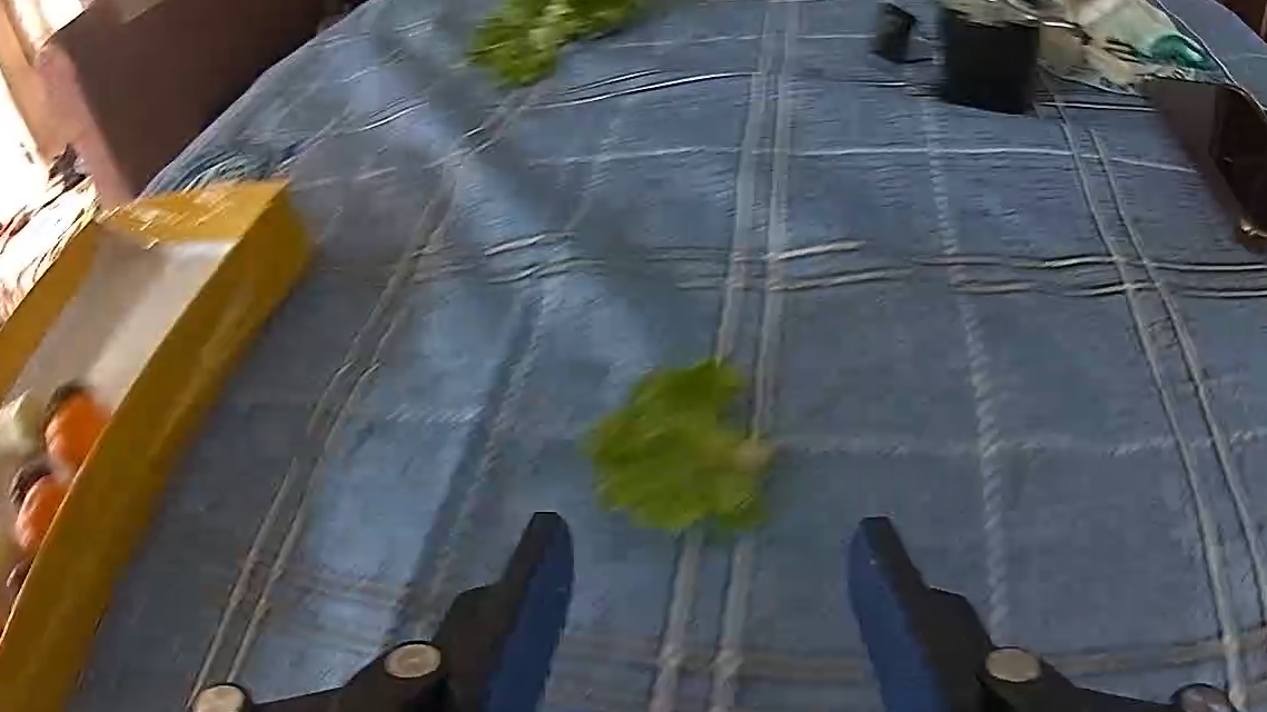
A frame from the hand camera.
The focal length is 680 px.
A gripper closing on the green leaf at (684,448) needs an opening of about 0.05 metres.
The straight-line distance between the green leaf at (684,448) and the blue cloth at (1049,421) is 0.12 metres.
